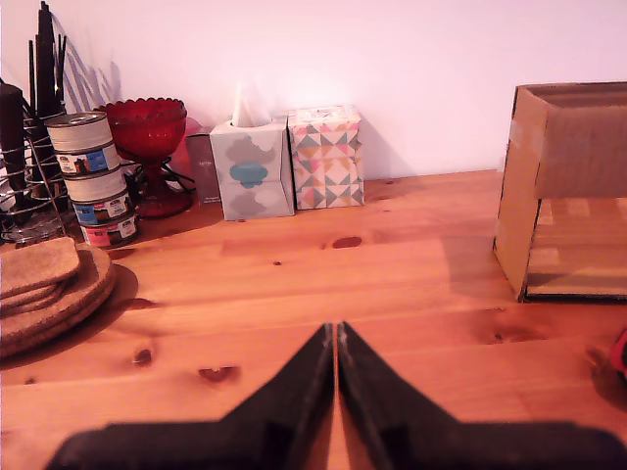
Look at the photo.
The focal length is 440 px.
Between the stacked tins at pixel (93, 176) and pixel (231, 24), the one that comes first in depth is the stacked tins at pixel (93, 176).
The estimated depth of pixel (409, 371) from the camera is 338 millimetres.
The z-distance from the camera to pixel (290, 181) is 612 millimetres.
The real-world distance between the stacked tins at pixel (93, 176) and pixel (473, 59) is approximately 549 millimetres.
